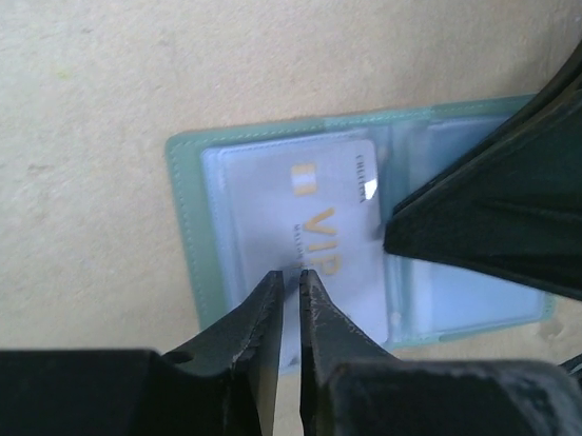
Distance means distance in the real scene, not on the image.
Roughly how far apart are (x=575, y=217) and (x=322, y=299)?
75mm

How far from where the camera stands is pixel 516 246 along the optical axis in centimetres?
12.6

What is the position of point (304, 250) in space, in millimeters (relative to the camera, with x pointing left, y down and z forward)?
(-5, 13, 164)

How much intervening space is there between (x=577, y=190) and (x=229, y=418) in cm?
11.3

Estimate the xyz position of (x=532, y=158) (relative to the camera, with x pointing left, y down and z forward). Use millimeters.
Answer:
(-71, -17, 115)

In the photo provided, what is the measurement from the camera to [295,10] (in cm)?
14.5

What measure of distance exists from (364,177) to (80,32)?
0.364ft

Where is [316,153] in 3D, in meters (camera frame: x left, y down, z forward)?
(-0.010, -0.025, 0.156)

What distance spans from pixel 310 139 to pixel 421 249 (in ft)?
0.188

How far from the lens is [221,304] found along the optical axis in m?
0.166

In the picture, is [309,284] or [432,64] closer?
[309,284]

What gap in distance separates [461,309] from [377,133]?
9.0 cm

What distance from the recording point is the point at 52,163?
146 mm

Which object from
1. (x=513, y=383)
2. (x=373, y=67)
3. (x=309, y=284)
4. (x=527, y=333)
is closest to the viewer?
(x=513, y=383)

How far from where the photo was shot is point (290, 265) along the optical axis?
0.541ft

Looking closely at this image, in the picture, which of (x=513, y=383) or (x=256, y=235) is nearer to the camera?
(x=513, y=383)

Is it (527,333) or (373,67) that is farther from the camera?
(527,333)

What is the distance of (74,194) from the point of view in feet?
0.491

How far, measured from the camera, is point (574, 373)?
0.205 metres

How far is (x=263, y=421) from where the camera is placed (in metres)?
0.088

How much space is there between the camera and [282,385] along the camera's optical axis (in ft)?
0.591

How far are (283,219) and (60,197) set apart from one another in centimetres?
8.0

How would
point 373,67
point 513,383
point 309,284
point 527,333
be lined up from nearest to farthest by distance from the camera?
point 513,383
point 309,284
point 373,67
point 527,333
